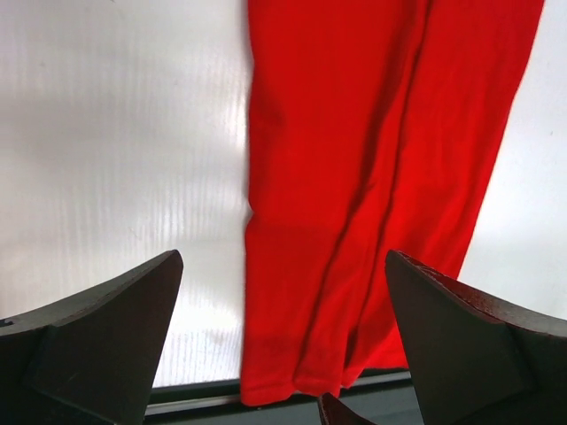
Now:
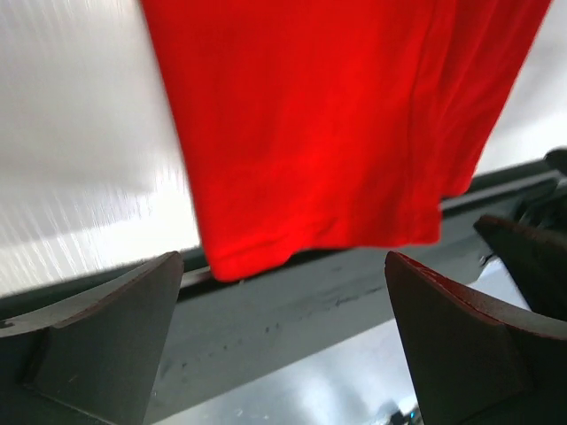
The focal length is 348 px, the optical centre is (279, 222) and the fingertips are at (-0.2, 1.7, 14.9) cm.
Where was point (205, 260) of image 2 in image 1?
[238, 388]
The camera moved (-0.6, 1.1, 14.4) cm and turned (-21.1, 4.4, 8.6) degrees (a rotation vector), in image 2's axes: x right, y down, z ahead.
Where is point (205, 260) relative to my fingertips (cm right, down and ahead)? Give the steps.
In image 1: (238, 388)
Lens distortion: small
With the camera's turn undone = (238, 388) rotated by (21.1, -4.4, -8.6) degrees = (230, 256)
Shift in x = 230 − 205 = 25 px
Pixels from centre = 230 − 279 = -49 px
Depth = (focal length × move right − pixels from centre × move ahead) ÷ shift = (348 × (-0.6) − (-49) × 14.4) ÷ 25 = (-208.8 − (-705.6)) ÷ 25 = 496.8 ÷ 25 = 19.9 cm
Right of the camera = (x − centre x) × depth ÷ focal length = (205 − 279) × 19.9 ÷ 348 = -4.2 cm
Down from the camera = (y − centre y) × depth ÷ focal length = (260 − 222) × 19.9 ÷ 348 = 2.2 cm
Offset = (right, down, depth) − fingertips = (-4.2, 2.2, 19.9) − (-0.2, 1.7, 14.9) = (-4.0, 0.5, 5.0) cm
Between the fingers? no
